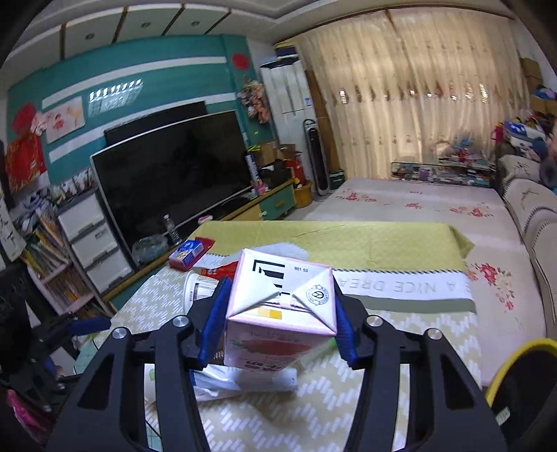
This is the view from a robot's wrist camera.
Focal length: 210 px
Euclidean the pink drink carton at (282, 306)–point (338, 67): 300 cm
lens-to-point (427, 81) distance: 155 cm
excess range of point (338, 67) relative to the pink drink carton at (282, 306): 201 cm
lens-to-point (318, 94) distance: 240 cm
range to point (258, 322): 8 cm
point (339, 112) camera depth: 243 cm
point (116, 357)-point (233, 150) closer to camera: point (116, 357)
